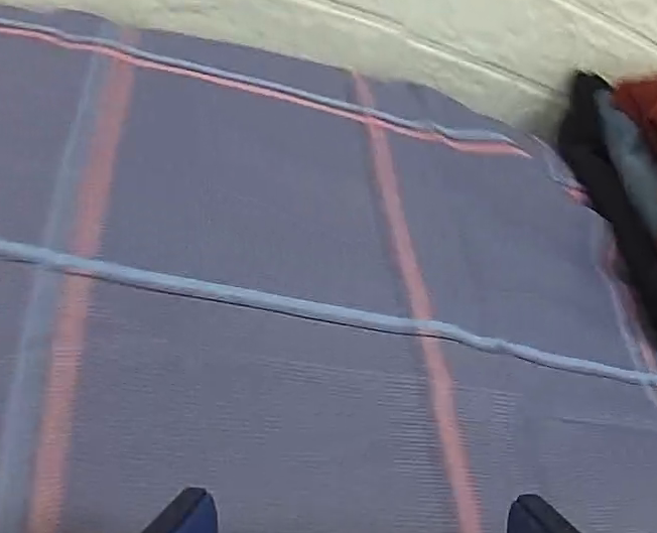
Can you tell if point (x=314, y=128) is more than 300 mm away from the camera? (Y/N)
Y

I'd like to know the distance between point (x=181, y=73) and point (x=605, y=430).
288 mm

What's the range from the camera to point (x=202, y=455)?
236 mm

